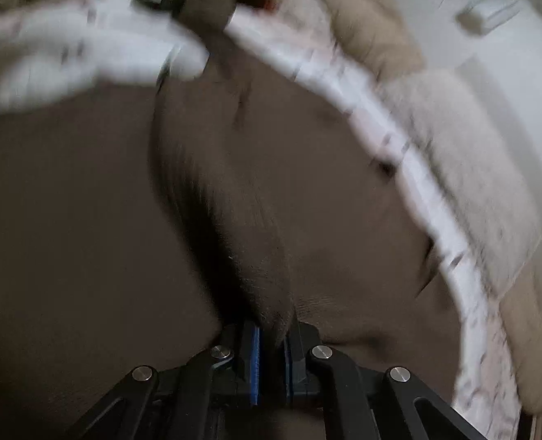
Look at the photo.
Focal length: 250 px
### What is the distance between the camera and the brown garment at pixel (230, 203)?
11.7 centimeters

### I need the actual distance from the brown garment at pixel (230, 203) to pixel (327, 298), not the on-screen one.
8.0 centimeters

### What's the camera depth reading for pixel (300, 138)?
22.0 centimeters

